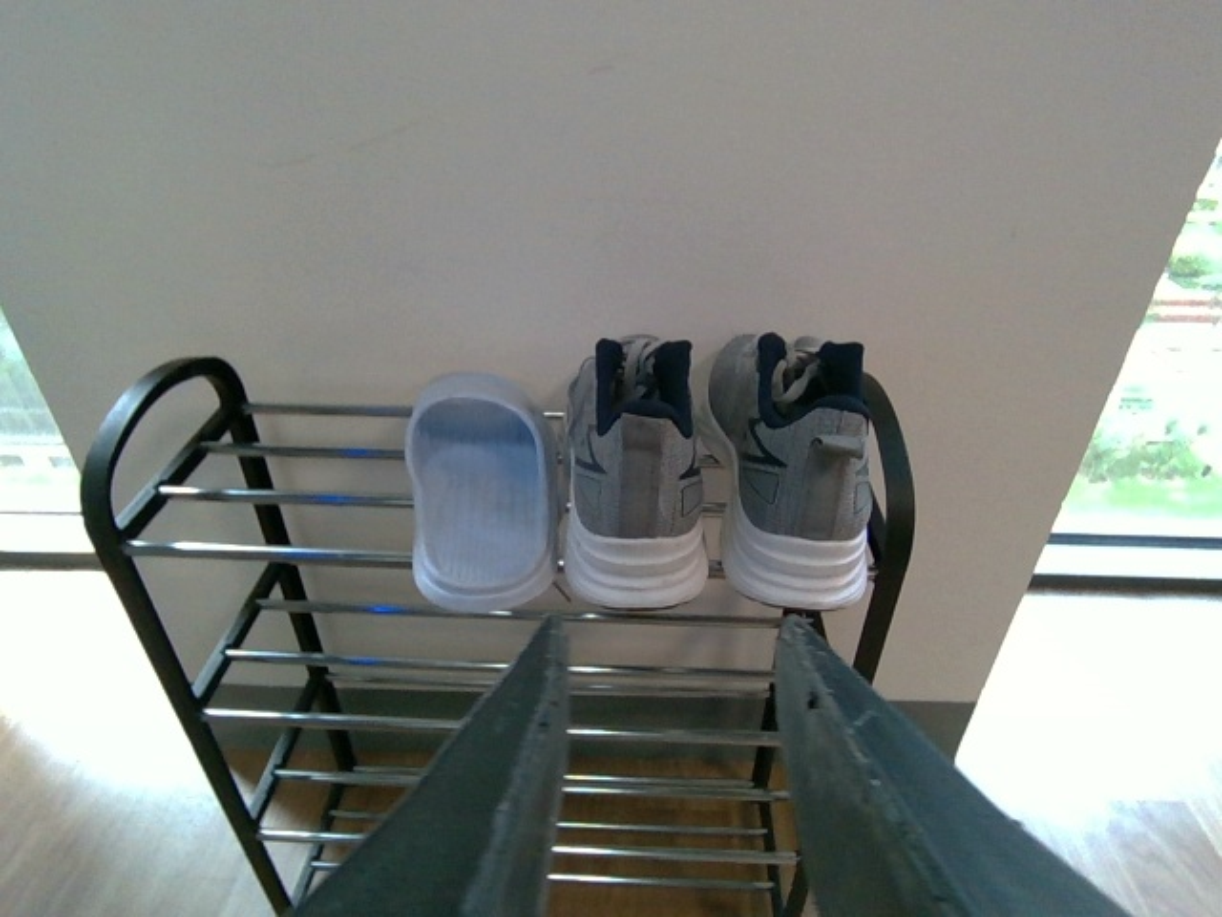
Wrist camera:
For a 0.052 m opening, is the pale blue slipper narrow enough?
No.

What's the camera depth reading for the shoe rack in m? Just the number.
0.502

